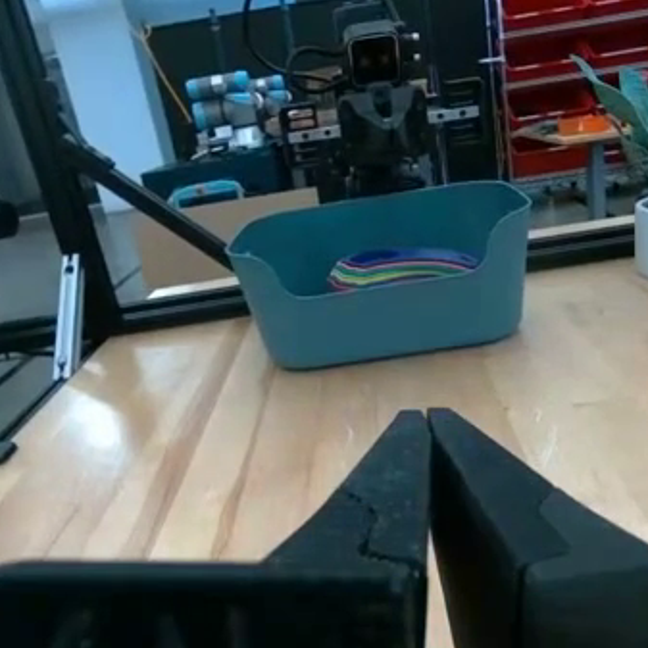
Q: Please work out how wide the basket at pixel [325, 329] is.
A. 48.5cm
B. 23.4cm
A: B
